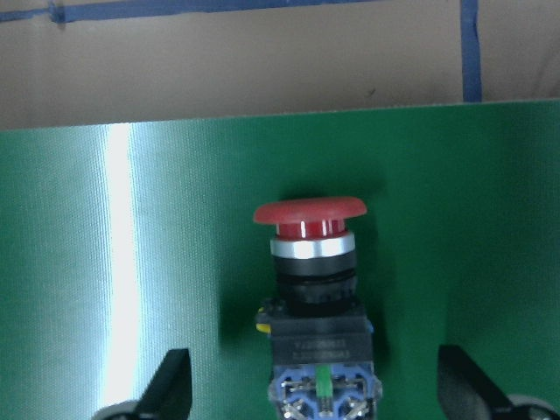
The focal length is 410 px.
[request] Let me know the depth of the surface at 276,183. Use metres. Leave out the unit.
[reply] 0.162
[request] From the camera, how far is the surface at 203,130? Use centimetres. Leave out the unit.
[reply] 16.3
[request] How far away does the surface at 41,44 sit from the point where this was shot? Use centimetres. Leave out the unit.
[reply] 24.1
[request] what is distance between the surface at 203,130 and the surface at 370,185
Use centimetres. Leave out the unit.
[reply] 7.0
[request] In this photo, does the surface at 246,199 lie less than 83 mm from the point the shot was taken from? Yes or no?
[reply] no
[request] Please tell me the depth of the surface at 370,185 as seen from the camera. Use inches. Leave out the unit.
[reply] 6.3
